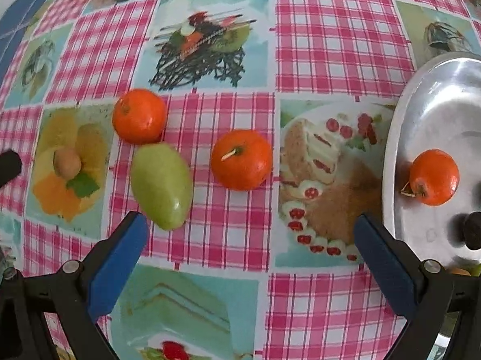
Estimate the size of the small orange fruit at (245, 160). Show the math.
Physical size ≈ 3.5 cm
Endpoints: (210, 160), (272, 160)
Size in pixels = 272 - 210 = 62 px
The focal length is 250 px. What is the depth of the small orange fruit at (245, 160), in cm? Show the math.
Depth = focal length · physical size / size in pixels = 250 · 3.5 / 62 = 14.1 cm
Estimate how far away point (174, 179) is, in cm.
13.4
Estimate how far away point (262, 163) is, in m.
0.138
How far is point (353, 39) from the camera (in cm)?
18.2
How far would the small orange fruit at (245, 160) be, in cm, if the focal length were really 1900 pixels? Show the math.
Depth = focal length · physical size / size in pixels = 1900 · 3.5 / 62 = 107.3 cm
